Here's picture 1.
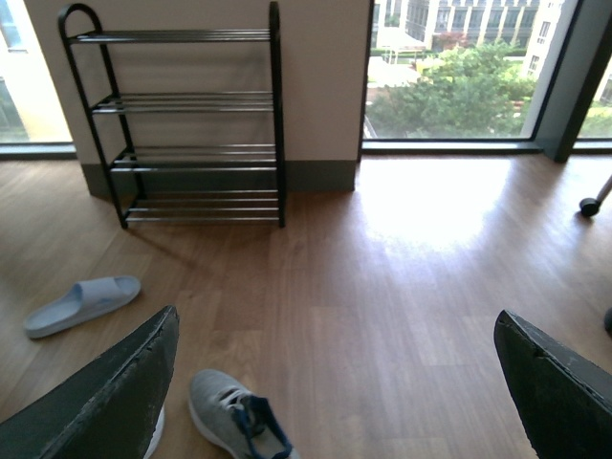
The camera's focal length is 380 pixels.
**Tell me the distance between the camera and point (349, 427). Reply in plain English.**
I'd estimate 24.4 inches.

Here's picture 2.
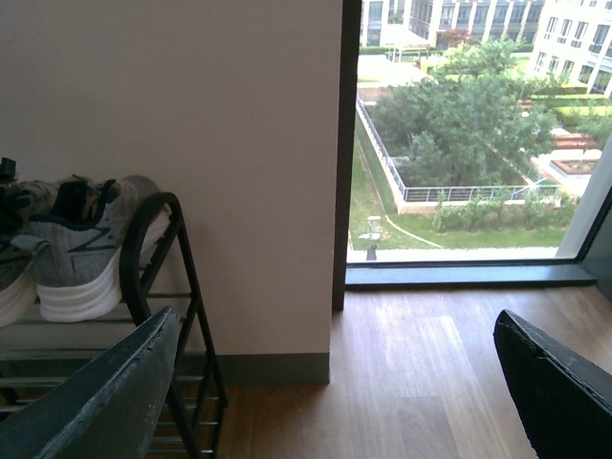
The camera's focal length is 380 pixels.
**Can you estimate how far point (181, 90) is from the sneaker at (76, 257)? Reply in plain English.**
Just about 10.2 inches.

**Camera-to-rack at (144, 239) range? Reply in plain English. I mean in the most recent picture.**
16.9 inches.

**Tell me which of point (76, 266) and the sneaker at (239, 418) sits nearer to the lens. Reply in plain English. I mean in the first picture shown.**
The sneaker at (239, 418) is closest.

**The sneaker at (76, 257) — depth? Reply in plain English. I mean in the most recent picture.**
It's about 14.8 inches away.

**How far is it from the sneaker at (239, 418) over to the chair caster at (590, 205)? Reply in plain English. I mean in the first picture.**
That's roughly 48.4 inches.

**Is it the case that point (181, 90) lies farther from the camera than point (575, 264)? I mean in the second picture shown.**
no

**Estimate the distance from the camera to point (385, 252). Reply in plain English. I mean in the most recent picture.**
Its depth is about 46.7 inches.

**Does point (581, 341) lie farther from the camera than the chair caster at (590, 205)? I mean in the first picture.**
no

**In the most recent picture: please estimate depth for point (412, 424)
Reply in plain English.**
That's 32.2 inches.

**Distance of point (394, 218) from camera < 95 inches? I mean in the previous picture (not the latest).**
yes

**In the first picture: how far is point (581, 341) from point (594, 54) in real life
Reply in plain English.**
43.0 inches or so.

